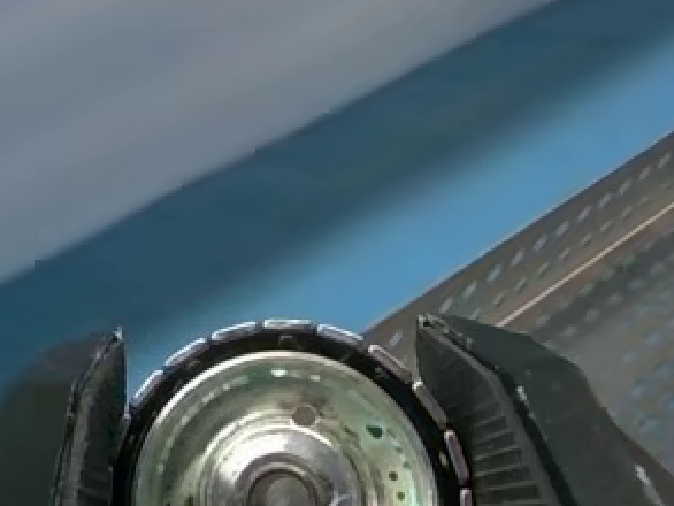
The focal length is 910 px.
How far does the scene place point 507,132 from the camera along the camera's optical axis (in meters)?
0.623

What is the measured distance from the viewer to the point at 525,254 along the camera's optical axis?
1.499 feet

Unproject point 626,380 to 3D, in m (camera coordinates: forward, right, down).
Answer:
(0.399, 0.118, 0.053)

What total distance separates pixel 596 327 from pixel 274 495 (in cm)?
36.2

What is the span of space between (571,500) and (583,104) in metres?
0.594

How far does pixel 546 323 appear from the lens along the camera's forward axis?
436 mm

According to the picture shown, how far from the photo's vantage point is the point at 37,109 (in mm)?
532

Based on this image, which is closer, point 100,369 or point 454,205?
point 100,369

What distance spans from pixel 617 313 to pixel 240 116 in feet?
0.995

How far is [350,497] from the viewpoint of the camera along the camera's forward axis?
0.087 m

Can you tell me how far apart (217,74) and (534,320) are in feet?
0.934

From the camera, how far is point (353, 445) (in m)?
0.089

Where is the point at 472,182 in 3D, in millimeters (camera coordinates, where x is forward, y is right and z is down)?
(569, 80, -43)

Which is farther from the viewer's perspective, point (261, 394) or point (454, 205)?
point (454, 205)

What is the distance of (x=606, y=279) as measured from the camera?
459mm

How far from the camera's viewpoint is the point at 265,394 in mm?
91

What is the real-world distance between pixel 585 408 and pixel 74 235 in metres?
0.545

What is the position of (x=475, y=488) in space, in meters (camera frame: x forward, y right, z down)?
(0.087, 0.012, 0.022)

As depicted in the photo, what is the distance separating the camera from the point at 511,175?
1.860ft
